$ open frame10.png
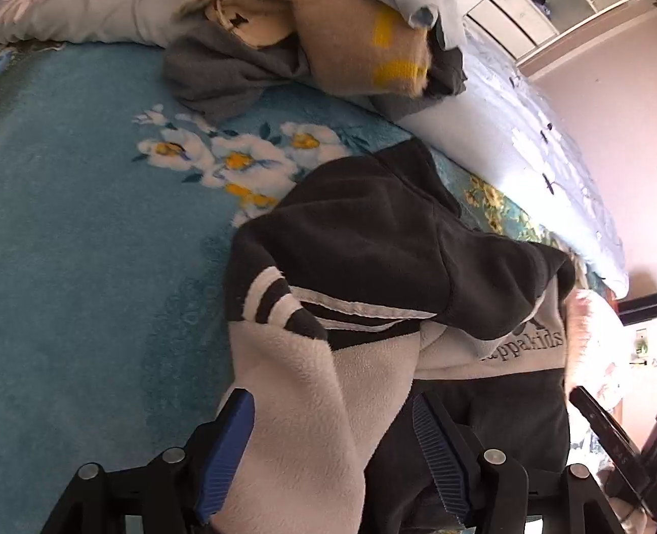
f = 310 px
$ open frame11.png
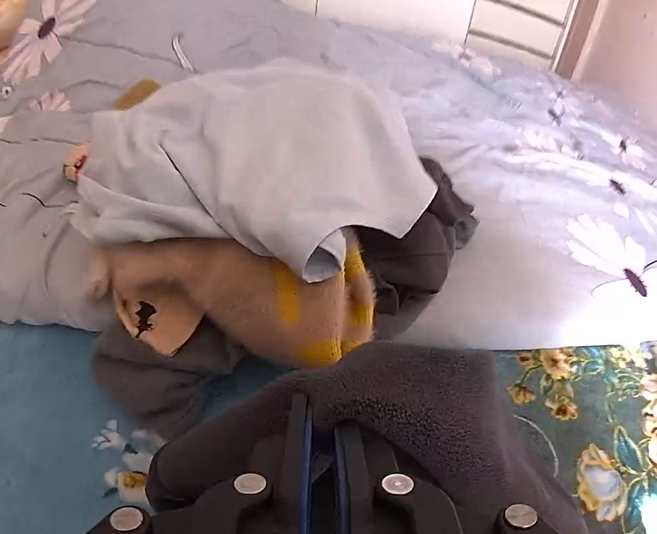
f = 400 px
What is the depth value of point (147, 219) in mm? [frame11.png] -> 256
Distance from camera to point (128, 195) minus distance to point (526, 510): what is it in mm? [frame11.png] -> 197
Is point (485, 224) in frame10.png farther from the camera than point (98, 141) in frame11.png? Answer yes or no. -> yes
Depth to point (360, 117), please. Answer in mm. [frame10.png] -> 360
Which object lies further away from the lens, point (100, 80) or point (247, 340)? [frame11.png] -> point (100, 80)
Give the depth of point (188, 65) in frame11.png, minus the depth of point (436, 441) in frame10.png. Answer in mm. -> 507
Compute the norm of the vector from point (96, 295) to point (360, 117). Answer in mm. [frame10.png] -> 341
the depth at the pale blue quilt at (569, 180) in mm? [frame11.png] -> 553
